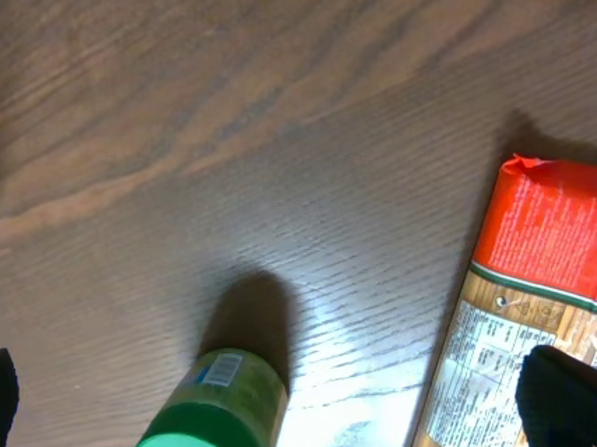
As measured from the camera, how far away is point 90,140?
0.883 feet

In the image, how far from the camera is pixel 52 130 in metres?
0.272

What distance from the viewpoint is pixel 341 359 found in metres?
0.275

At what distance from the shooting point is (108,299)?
0.295 metres

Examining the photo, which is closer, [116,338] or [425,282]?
[425,282]

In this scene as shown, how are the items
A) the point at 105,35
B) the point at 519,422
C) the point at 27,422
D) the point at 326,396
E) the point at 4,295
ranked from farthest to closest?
the point at 27,422, the point at 4,295, the point at 326,396, the point at 105,35, the point at 519,422

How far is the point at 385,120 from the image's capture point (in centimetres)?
23.7

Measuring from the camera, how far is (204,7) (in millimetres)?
238

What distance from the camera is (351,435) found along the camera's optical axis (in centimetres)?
28.6

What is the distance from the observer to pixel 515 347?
222 mm

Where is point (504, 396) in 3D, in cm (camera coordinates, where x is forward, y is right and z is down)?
(22.7, 10.0, 8.5)

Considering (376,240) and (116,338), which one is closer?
(376,240)

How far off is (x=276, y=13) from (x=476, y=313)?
0.183 meters

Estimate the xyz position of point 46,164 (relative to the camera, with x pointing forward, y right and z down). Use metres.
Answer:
(0.278, -0.160, -0.038)

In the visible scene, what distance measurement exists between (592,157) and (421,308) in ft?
0.368

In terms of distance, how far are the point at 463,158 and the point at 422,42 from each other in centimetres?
6.1

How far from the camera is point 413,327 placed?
0.262 metres

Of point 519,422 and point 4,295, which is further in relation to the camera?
point 4,295

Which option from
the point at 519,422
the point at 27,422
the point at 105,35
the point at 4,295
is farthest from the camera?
the point at 27,422

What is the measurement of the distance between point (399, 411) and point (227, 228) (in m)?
0.151

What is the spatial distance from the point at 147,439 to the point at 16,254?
0.171 m

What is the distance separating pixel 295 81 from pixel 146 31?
9.0 cm

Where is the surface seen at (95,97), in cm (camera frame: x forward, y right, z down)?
(26.2, -12.0, -7.5)
